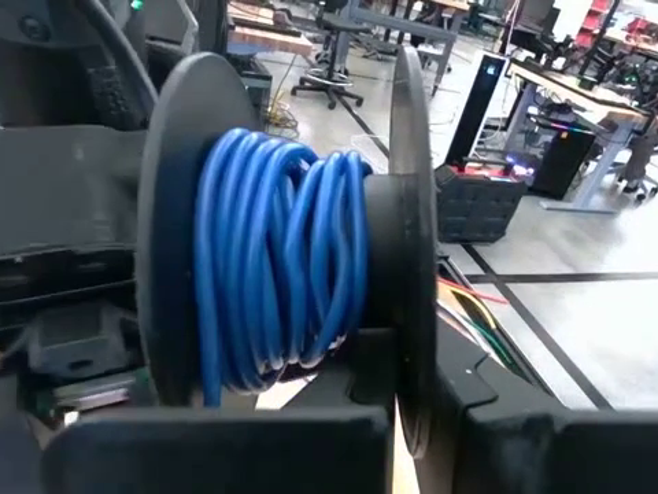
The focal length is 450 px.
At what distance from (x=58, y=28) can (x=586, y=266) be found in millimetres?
2795

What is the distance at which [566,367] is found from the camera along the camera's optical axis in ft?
5.721

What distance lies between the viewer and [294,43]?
1.801 metres

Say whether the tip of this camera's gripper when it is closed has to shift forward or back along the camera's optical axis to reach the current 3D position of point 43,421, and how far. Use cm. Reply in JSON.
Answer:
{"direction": "forward", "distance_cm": 2.6}

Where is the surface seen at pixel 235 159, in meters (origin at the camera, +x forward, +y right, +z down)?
(0.093, -0.019, -0.018)

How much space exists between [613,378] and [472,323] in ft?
5.150

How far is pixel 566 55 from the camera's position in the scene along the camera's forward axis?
3.048 meters

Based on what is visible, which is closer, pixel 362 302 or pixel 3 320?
pixel 362 302

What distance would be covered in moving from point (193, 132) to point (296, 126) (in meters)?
3.276

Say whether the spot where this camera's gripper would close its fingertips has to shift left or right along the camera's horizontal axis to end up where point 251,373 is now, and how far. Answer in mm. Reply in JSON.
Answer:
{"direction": "left", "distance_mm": 33}

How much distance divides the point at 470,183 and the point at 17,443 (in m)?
2.224

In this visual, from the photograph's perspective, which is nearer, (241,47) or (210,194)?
(210,194)

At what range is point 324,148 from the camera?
3045 millimetres

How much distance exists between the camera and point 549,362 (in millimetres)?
1742

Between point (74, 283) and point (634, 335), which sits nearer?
point (74, 283)

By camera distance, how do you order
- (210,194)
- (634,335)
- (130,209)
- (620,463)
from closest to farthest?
(620,463), (210,194), (130,209), (634,335)

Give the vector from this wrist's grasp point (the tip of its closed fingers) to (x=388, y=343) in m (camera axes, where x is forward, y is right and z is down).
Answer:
(-0.032, -0.007, 0.000)

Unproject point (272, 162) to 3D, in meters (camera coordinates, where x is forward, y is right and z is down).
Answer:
(0.094, -0.012, -0.018)

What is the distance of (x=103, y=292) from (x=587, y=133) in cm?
336.5

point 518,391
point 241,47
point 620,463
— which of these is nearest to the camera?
point 620,463

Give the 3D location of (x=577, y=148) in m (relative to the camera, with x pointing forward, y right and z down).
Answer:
(2.934, 1.722, -0.678)

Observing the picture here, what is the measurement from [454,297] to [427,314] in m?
0.585

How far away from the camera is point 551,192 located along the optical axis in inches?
123.02

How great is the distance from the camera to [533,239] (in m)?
2.584

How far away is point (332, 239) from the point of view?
90 mm

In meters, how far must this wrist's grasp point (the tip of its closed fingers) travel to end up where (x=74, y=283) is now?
0.090

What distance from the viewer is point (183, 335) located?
0.272ft
